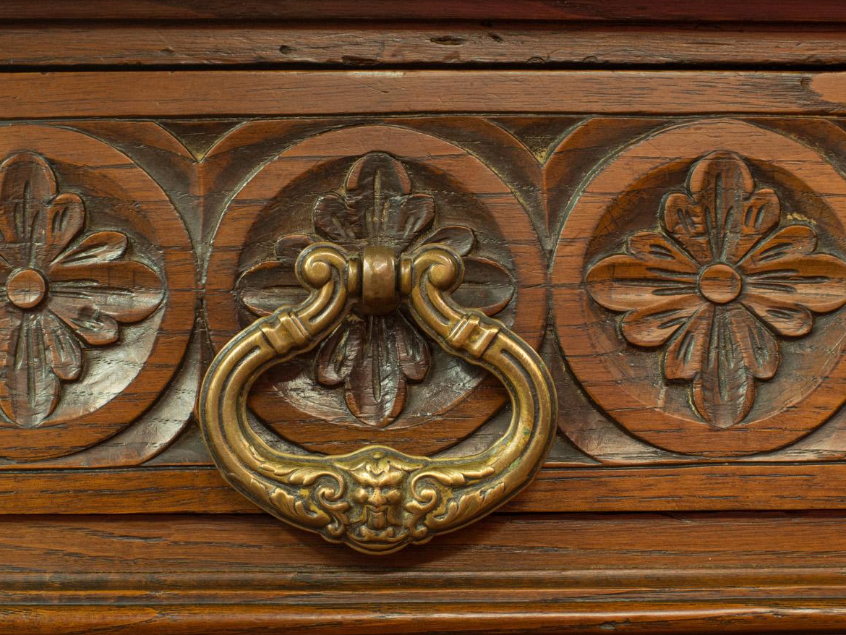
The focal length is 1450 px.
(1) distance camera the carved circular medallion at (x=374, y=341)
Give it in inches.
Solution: About 14.0 inches.
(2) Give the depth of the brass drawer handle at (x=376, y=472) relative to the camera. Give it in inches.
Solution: It's 13.7 inches away.
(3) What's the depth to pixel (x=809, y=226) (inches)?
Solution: It's about 14.1 inches away.
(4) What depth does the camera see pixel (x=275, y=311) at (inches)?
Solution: That's 13.9 inches.
